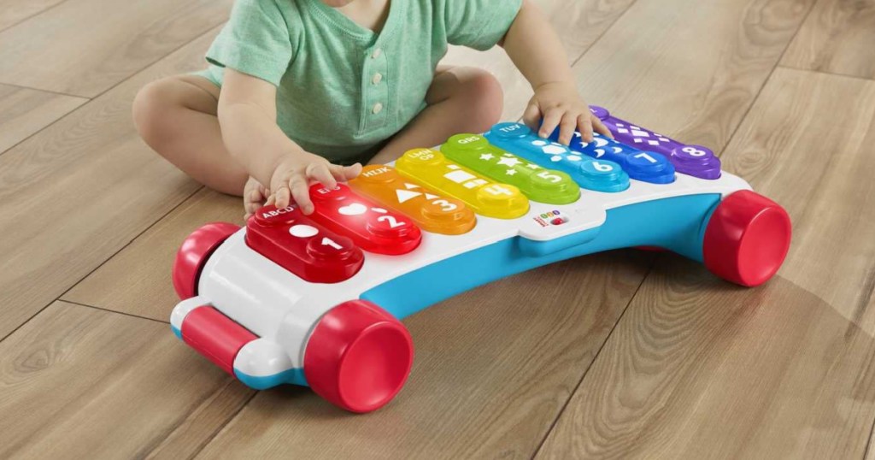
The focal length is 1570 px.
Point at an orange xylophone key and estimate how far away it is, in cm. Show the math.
Position in the image: (414, 201)
Endpoints: (360, 175), (473, 227)
Span in the image = sqrt((473 - 360)**2 + (227 - 175)**2) = 124 px
Actual span ~ 11.7 cm
Distance = focal length * actual span / span in the image = 1570 * 11.7 / 124 = 148.1 cm
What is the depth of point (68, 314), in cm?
151.9
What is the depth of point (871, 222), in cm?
167.9
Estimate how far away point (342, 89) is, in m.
1.696
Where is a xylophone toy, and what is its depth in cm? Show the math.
Position in the image: (450, 247)
Endpoints: (171, 317), (743, 181)
Span in the image = sqrt((743 - 171)**2 + (317 - 181)**2) = 588 px
Actual span ~ 54.3 cm
Distance = focal length * actual span / span in the image = 1570 * 54.3 / 588 = 145.0 cm
